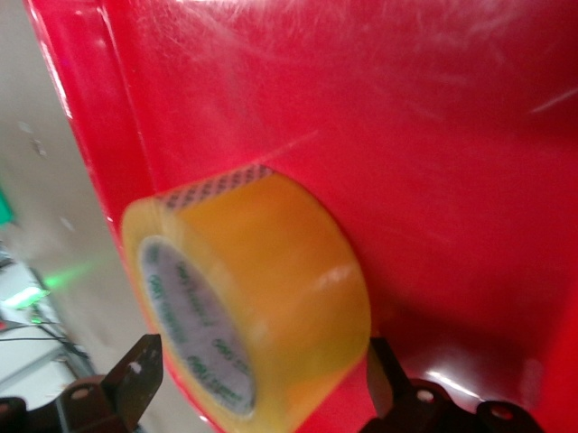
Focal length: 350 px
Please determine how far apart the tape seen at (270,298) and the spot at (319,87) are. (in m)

0.070 meters

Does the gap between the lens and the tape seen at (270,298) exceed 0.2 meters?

no

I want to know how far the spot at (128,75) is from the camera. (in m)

0.193 meters

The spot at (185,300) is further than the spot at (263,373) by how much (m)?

0.052 meters

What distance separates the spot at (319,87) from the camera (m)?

0.114 meters

